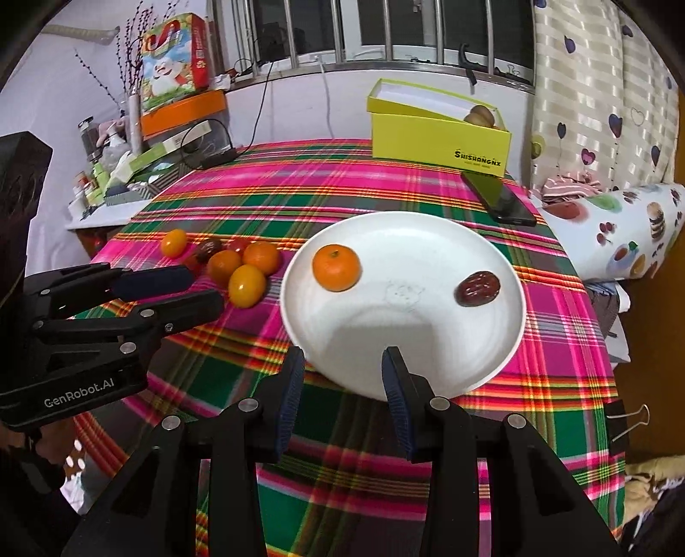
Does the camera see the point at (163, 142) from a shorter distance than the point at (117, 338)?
no
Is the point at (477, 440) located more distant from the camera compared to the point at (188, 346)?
no
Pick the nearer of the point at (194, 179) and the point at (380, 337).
point at (380, 337)
